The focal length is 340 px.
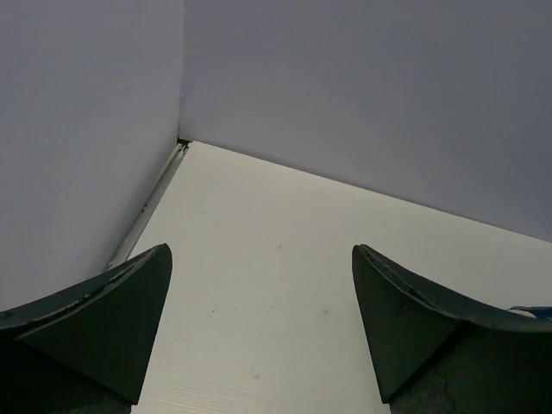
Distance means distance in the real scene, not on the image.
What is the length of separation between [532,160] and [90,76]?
934 millimetres

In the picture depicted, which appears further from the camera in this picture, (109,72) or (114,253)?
(114,253)

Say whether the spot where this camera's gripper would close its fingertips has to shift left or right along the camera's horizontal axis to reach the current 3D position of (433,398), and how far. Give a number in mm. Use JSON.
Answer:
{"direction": "right", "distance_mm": 41}

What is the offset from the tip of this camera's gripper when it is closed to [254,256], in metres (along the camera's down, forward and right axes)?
(0.082, 0.570, -0.032)

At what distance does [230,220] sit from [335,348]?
34.6 centimetres

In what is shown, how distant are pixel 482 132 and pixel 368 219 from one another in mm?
326

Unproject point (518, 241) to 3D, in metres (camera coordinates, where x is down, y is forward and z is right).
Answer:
(0.089, 0.947, 0.695)

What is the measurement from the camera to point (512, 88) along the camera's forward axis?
0.694 metres

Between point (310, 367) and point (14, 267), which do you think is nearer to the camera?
point (14, 267)

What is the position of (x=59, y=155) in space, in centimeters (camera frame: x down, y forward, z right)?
(-6.7, 42.2, -26.5)

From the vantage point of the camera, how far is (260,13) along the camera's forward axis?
68.2cm

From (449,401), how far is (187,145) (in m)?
0.928

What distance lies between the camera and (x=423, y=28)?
64.6 centimetres

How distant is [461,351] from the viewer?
0.063 metres

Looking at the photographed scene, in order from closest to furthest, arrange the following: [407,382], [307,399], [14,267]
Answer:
1. [407,382]
2. [14,267]
3. [307,399]

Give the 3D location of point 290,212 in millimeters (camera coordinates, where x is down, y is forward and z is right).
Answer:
(7, 829, 43)

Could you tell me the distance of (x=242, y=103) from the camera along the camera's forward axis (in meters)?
0.841

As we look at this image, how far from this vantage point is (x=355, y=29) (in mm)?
671

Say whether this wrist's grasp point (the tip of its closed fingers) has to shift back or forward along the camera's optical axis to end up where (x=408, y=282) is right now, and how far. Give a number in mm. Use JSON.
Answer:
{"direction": "back", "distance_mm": 51}

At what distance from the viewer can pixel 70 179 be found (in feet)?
1.516

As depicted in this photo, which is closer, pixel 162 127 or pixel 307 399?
pixel 307 399

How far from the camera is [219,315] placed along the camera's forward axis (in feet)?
2.022

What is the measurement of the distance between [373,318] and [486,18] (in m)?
0.724

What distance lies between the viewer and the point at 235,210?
0.795 meters

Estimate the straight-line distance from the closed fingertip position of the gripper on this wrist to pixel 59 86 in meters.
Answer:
0.367

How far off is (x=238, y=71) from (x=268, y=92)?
8.4 centimetres

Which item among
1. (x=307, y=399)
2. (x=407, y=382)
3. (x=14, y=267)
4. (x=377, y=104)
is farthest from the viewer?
(x=377, y=104)
